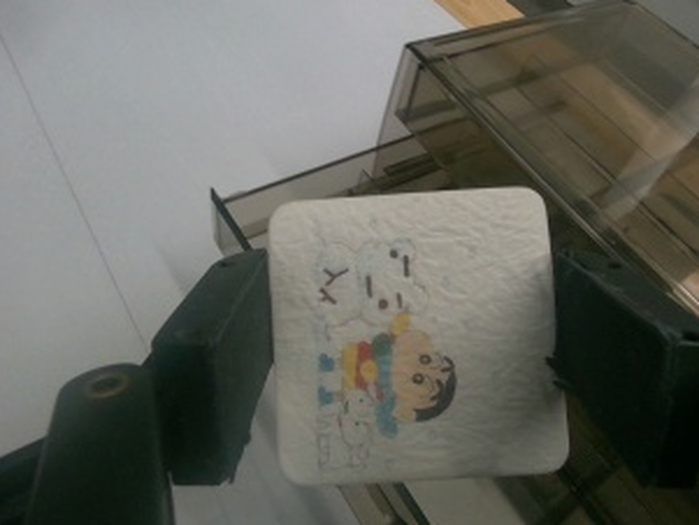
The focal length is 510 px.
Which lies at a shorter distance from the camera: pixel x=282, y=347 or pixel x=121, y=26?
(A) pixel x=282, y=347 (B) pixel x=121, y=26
A

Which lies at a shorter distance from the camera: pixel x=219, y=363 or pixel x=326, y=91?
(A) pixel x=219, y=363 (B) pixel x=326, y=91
A

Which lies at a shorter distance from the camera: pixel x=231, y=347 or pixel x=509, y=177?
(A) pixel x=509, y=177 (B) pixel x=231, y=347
B

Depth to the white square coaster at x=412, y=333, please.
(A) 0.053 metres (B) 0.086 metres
B

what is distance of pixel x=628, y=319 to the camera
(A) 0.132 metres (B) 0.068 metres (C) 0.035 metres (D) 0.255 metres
B

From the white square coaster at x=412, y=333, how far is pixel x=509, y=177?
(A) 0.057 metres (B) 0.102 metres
B

